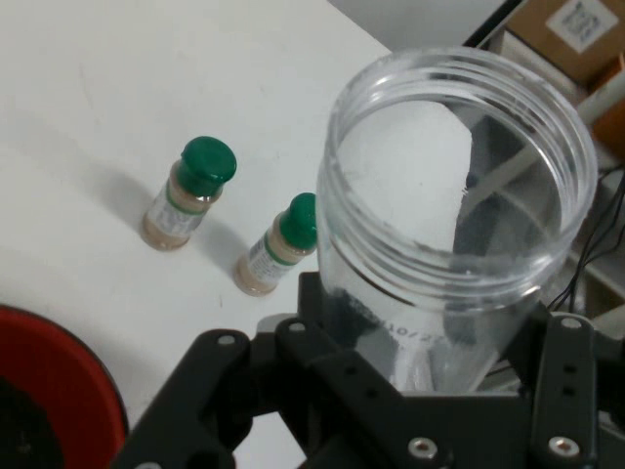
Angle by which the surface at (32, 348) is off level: 68 degrees
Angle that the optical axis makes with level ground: 46 degrees
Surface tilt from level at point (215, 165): 3 degrees
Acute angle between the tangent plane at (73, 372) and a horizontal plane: 68 degrees
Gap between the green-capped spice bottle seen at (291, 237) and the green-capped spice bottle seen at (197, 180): 4.3 cm
